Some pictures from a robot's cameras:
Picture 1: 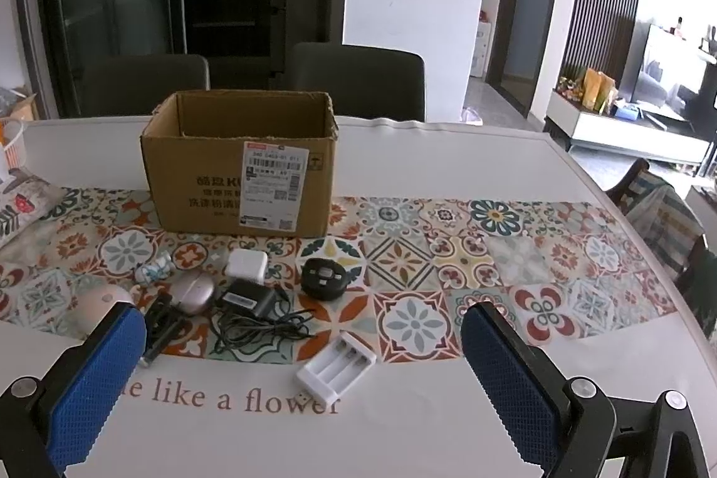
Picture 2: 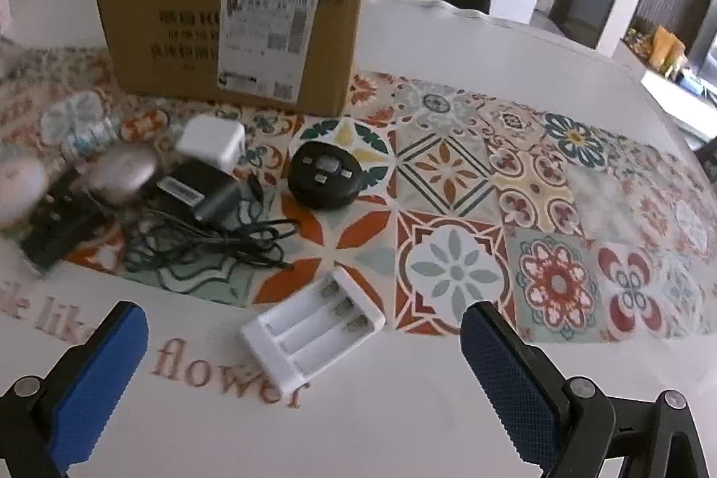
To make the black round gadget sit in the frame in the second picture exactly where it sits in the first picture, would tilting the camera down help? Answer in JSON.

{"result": "no"}

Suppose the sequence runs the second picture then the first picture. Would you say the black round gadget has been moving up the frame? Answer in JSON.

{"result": "no"}

